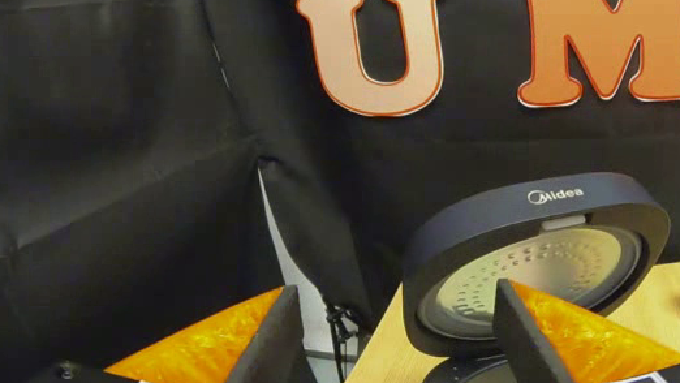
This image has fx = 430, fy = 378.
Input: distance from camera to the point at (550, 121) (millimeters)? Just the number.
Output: 698
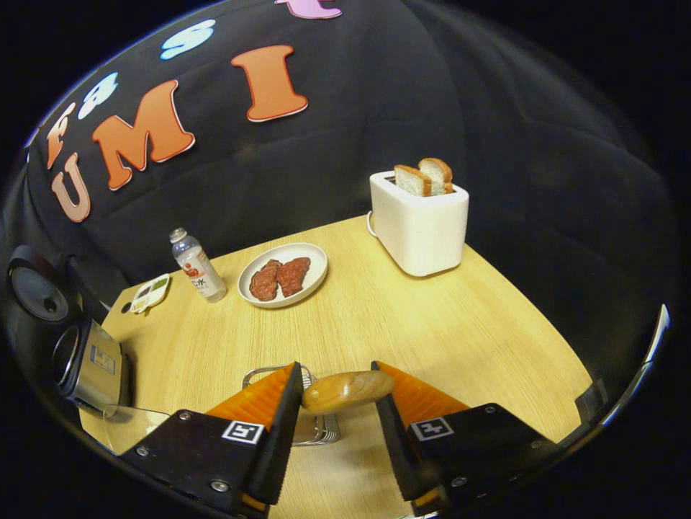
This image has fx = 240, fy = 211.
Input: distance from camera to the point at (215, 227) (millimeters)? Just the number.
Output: 618
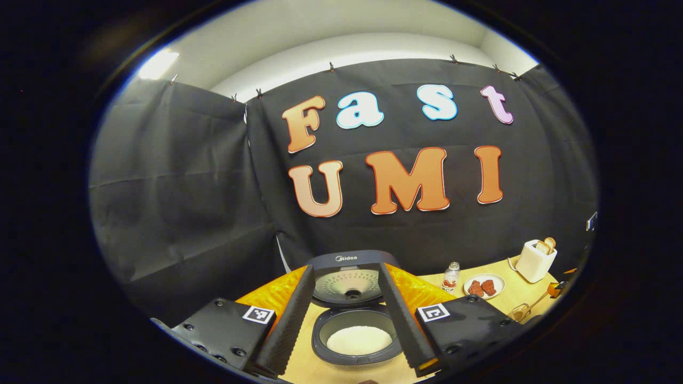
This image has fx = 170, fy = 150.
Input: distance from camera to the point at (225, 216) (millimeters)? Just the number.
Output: 717
